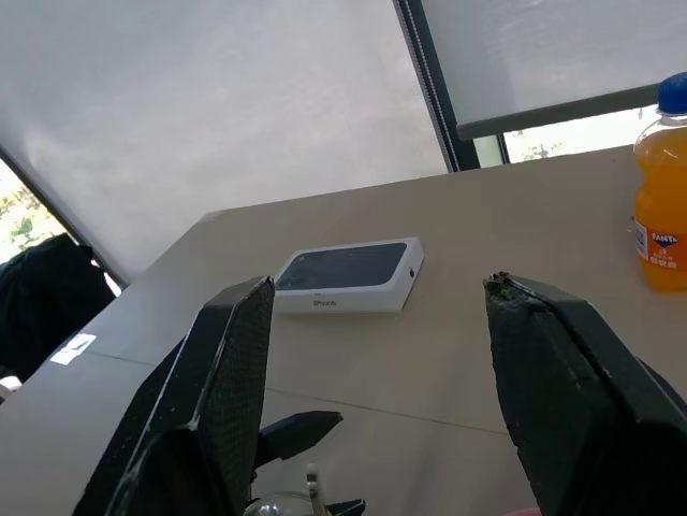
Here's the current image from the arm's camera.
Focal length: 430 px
Tell me the distance from the viewpoint to the point at <474, 96>. Use cm. -> 69.8 cm.
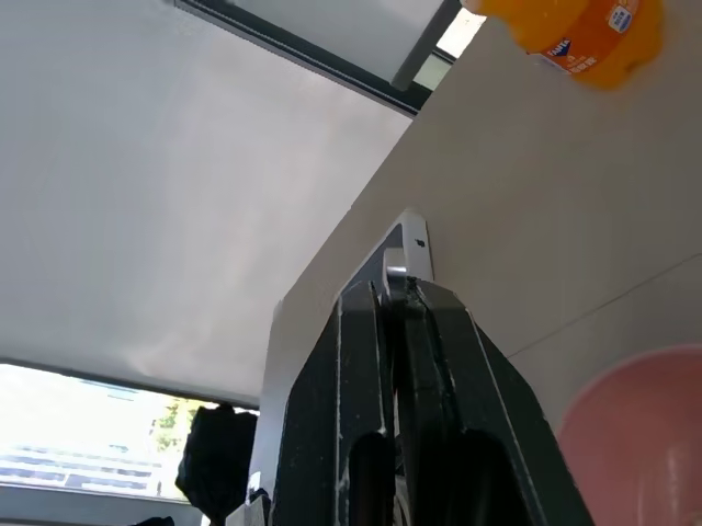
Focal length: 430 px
Tell me the distance from the viewpoint to the point at <206, 30>. Use cm. -> 71.7 cm.
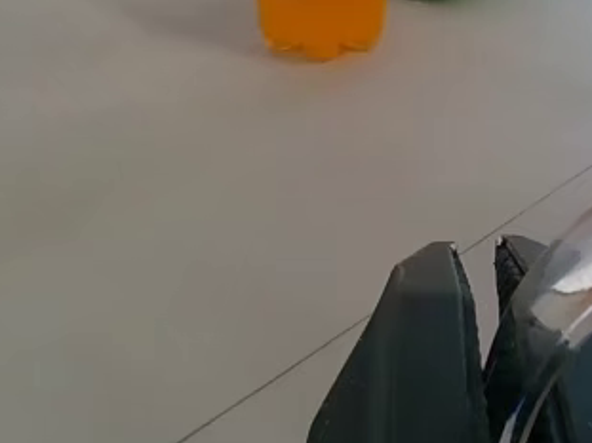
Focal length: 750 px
Tell me the distance from the viewpoint to the point at <448, 221>. Use cm. -> 23.6 cm.
